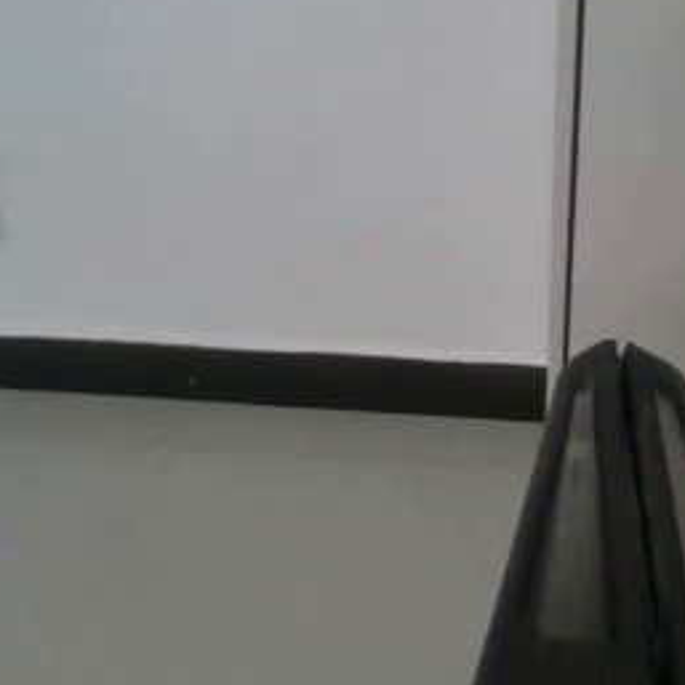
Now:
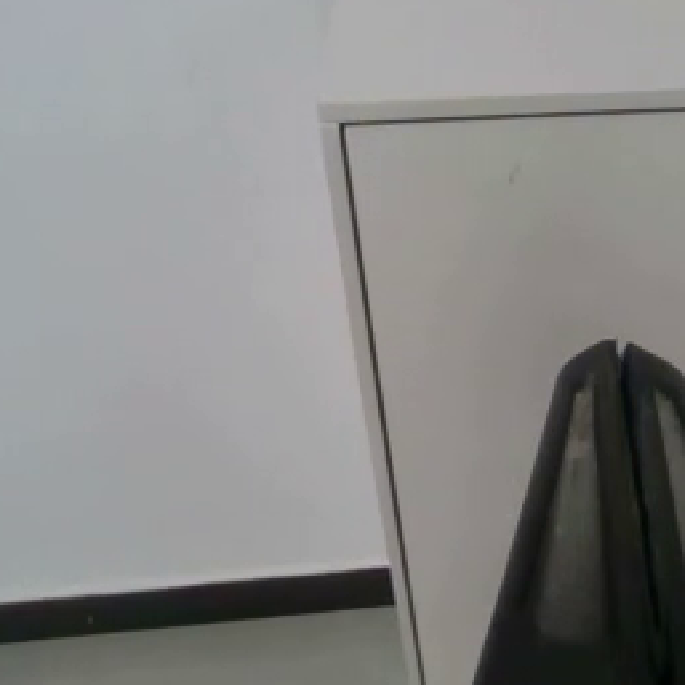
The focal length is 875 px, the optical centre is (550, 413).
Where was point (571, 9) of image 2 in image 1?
out of view
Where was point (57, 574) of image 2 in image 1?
[163, 313]
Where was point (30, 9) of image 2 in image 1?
out of view
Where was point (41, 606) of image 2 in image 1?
[141, 351]
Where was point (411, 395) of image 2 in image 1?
out of view
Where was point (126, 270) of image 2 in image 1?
out of view
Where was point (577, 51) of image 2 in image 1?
out of view
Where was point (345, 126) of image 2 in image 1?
out of view
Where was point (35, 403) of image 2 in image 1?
[163, 66]
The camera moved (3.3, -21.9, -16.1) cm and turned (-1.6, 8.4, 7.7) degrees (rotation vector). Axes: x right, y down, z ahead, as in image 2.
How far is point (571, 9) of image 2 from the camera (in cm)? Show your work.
Match in image 1: out of view, so can't triangulate
Estimated depth ≈ 47.2 cm
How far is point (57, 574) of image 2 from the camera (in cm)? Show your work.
Match in image 1: (163, 313)
Lens distortion: small
Without the rotation = (163, 313) rotated by (1.6, -8.4, -7.7) degrees = (-16, 345)
Disparity in y = 345 − 574 = -229 px
Pixels from centre = 345 − 413 = -68 px
Depth = (focal length × move down − pixels from centre × move ahead) ÷ disparity = (875 × (-21.9) − (-68) × (-16.1)) ÷ (-229) = (-19162.5 − 1094.8) ÷ (-229) = -20257.3 ÷ (-229) = 88.5 cm
